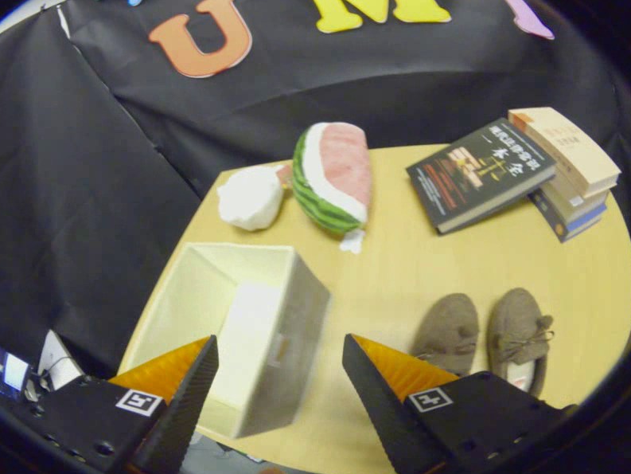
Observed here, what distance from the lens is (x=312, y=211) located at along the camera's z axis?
448 mm

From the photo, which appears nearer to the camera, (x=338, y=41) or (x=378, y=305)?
(x=378, y=305)

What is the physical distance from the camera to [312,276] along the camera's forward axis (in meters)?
0.330

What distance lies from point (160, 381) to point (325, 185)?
1.288ft

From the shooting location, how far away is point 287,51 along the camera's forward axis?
50.0cm

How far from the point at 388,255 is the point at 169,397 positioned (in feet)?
1.348

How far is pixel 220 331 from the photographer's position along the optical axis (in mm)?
415

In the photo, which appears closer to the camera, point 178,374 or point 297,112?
point 178,374

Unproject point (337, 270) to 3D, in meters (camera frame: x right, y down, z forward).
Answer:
(0.040, 0.067, 0.446)

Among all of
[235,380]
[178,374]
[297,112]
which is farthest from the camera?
[297,112]

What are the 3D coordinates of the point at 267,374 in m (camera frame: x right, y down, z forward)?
(-0.043, 0.157, 0.217)

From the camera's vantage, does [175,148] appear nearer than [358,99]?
No

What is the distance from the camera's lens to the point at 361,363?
115mm

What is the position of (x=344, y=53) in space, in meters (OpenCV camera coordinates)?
(0.094, -0.531, 0.487)

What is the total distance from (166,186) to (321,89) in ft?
2.444

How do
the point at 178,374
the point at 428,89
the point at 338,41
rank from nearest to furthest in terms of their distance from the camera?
the point at 178,374 → the point at 338,41 → the point at 428,89

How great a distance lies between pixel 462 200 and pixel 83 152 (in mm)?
1091

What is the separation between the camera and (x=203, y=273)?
38.9 cm

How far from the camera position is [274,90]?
0.612 metres

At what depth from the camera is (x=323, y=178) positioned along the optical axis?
0.424m

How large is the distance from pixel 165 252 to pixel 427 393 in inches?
44.09

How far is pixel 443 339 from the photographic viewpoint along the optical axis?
9.83 inches

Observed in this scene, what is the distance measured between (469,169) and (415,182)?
0.116m
